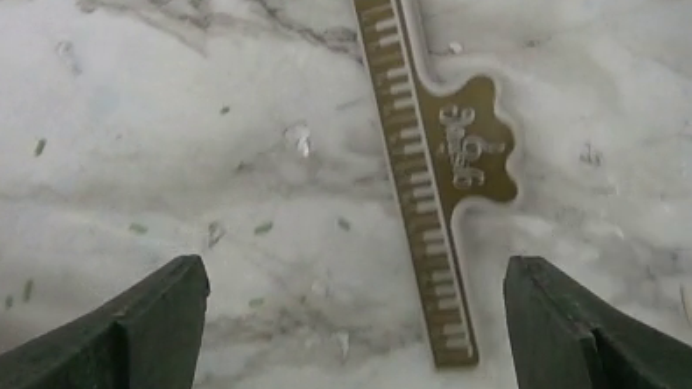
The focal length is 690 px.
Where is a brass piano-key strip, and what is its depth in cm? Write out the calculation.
Location: (428, 146)
Opposite edges: (387, 154), (508, 126)
Size in pixels = √((508 − 387)² + (154 − 126)²) = 124 px
True size ≈ 4.1 cm
Depth = focal length × true size / size in pixels = 690 × 4.1 / 124 = 22.8 cm
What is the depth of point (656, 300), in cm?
23.2
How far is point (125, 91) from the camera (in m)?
0.24
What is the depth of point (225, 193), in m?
0.24
